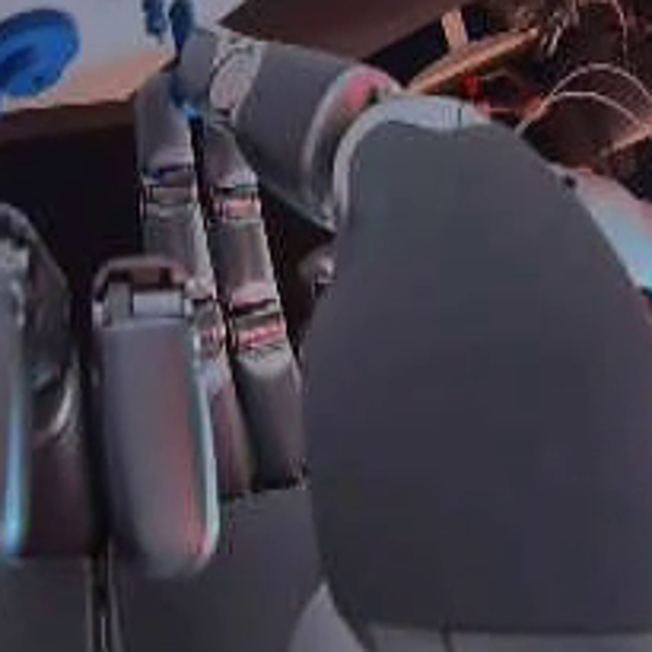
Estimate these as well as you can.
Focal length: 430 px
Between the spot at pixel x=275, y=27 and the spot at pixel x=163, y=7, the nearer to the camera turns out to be the spot at pixel x=163, y=7.
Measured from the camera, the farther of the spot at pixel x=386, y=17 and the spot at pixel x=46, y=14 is the spot at pixel x=386, y=17.
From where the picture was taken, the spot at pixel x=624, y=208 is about 41.8 cm away.
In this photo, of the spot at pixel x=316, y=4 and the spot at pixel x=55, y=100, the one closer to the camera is the spot at pixel x=55, y=100.
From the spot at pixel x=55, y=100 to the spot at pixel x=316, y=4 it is 24.3 cm.
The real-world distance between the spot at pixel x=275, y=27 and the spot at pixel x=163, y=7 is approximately 18.7 cm.
